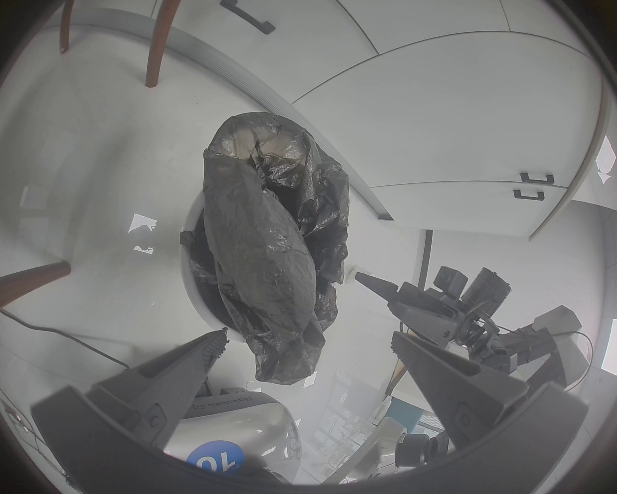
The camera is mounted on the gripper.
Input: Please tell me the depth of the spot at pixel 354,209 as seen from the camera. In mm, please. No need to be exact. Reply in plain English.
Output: That's 741 millimetres.
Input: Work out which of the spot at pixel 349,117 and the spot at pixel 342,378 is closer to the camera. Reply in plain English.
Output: The nearer one is the spot at pixel 349,117.
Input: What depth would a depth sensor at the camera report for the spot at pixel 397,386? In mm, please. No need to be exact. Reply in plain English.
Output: 1833 millimetres.
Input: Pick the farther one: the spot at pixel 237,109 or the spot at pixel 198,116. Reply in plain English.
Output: I'd go with the spot at pixel 237,109.
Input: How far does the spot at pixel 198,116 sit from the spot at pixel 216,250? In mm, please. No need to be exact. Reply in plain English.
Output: Straight line: 391 millimetres.
